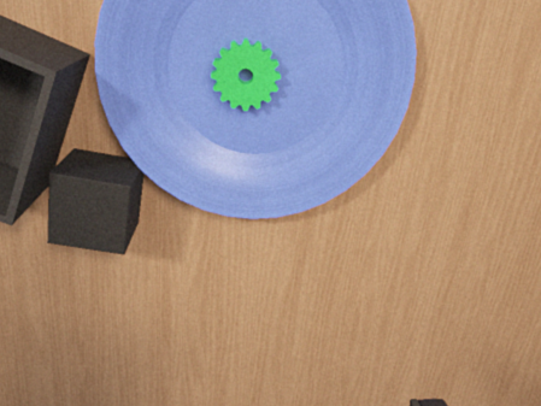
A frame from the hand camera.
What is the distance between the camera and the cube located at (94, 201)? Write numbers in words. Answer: thirty-six centimetres
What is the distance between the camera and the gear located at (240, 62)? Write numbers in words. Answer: thirty-six centimetres
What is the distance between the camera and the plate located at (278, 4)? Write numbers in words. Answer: thirty-six centimetres
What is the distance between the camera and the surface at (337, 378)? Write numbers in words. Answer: fifty-one centimetres
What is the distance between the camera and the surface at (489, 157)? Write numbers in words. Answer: forty-two centimetres
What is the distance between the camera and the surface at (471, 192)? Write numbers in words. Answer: forty-three centimetres
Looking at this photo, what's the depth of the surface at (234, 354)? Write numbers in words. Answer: forty-nine centimetres
